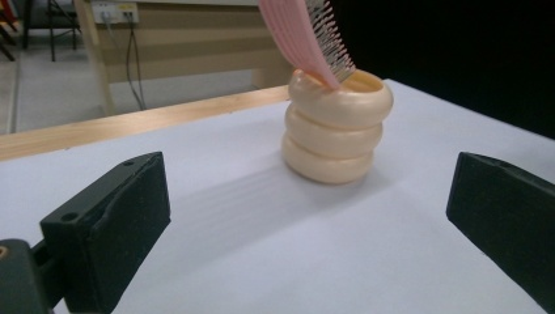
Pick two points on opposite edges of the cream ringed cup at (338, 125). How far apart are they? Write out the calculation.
Actual span ~ 9.8 cm
Edge pixels: (284, 118), (381, 131)
Span in the image = sqrt((381 - 284)**2 + (131 - 118)**2) = 98 px
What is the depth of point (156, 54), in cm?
139.5
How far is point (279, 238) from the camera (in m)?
0.233
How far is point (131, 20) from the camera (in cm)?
127.2
